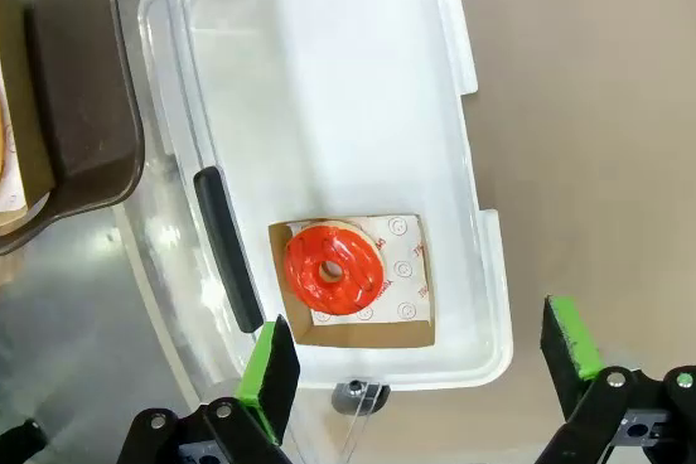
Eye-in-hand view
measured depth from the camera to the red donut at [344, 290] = 408mm
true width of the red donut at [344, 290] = 92mm
